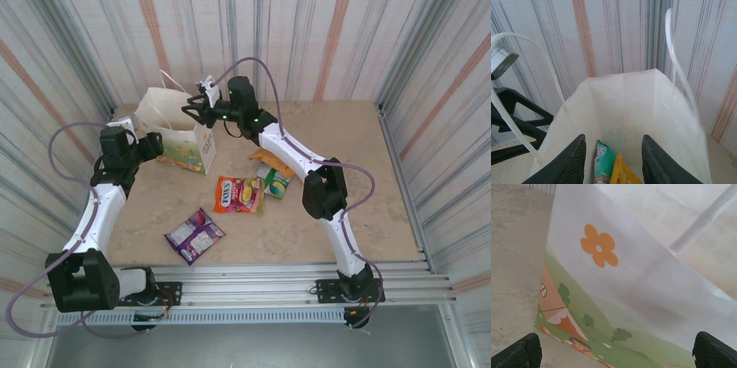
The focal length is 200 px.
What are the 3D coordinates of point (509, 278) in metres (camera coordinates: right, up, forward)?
(-0.172, -0.004, 0.329)

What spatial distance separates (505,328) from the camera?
289 millimetres

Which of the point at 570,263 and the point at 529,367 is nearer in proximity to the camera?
the point at 529,367

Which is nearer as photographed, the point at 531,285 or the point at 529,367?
the point at 529,367

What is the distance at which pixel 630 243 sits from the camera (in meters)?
0.092

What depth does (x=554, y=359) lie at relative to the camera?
0.948ft

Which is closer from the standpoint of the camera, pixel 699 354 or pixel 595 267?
pixel 699 354

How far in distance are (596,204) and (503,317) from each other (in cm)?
27.2

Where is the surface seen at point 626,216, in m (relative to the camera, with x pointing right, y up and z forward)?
(0.005, 0.026, 0.087)

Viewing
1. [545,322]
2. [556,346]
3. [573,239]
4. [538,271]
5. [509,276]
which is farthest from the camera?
[538,271]

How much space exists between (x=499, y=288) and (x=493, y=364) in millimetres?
286

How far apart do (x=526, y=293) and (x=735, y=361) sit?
0.318 m

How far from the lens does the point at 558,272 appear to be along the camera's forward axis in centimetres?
15.2

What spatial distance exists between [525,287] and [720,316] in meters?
0.307

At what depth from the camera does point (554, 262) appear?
0.479 ft

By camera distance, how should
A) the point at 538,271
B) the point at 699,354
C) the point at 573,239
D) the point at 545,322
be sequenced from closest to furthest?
the point at 699,354
the point at 573,239
the point at 545,322
the point at 538,271

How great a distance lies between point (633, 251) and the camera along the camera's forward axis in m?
0.093

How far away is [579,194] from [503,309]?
0.886 feet

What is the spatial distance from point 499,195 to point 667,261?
450mm

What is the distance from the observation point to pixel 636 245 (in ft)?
0.298

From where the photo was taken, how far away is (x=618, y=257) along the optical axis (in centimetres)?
10.1

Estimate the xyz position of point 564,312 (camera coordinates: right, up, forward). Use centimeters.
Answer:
(-4.8, -3.6, 19.7)

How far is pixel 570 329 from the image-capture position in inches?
8.89
